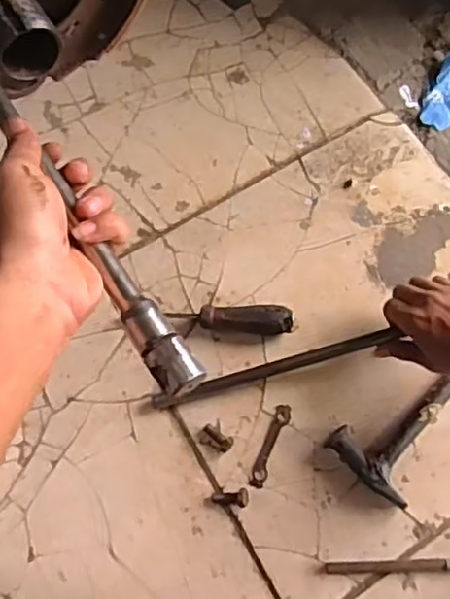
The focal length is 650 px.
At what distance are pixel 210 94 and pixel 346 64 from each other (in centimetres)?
17.7

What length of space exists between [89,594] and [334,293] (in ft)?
1.18

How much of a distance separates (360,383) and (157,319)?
0.35m

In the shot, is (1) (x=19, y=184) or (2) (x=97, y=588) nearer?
(1) (x=19, y=184)

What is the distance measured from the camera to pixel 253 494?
0.63 meters

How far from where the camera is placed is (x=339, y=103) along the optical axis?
0.76 meters

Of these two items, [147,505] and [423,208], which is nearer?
[147,505]

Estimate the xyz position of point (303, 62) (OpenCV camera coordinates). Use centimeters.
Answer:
(10.0, -30.1, 79.1)

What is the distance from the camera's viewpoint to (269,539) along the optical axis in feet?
2.05

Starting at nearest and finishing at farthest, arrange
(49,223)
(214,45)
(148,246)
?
(49,223)
(148,246)
(214,45)

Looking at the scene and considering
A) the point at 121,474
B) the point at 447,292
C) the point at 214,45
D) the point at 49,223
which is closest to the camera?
the point at 49,223

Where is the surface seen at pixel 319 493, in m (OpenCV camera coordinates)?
(0.089, 0.177, 0.628)

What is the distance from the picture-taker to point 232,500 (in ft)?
2.08

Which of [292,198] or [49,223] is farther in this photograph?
[292,198]

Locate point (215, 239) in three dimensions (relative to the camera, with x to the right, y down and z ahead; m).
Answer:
(-0.010, -0.069, 0.718)

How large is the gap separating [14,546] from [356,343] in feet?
1.21

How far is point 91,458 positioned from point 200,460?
10.5 centimetres

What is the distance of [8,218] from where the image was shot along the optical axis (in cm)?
32.7

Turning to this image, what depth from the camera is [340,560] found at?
61.0 centimetres

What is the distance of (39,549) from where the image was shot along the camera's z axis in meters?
0.64

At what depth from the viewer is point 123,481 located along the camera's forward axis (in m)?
0.65

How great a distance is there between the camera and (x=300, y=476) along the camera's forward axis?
0.63 m

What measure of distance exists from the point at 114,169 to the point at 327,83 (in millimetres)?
282
